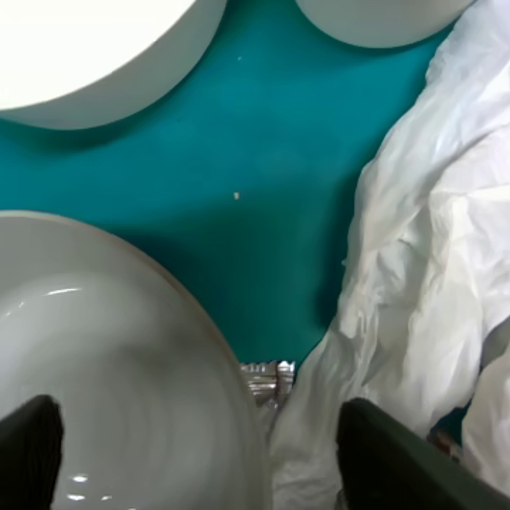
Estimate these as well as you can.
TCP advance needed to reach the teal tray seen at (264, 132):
8cm
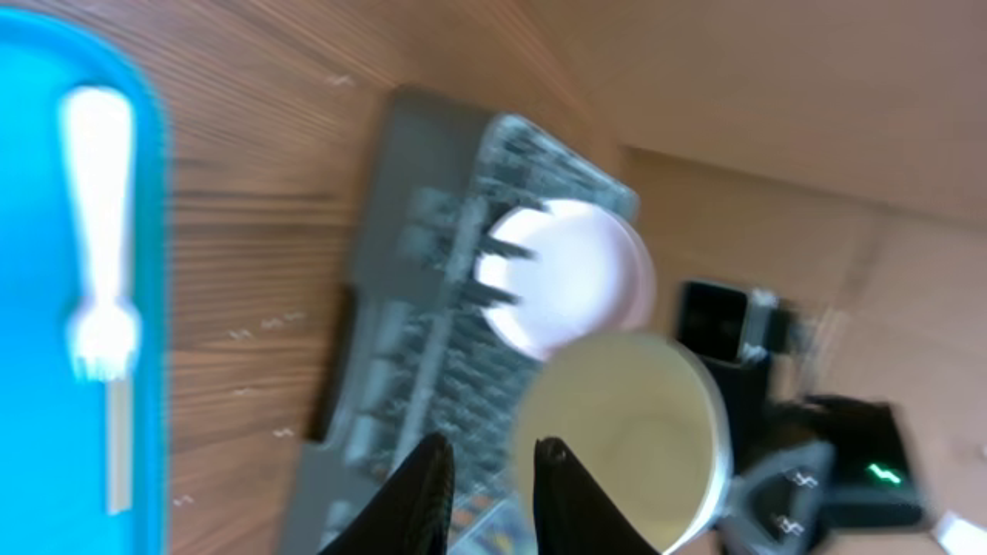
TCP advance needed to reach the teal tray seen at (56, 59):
17cm
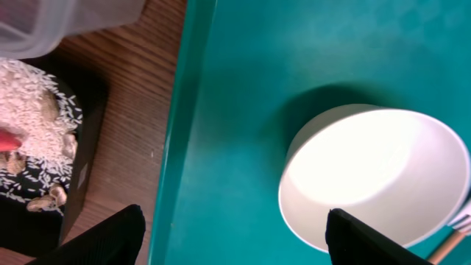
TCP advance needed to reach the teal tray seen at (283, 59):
11cm
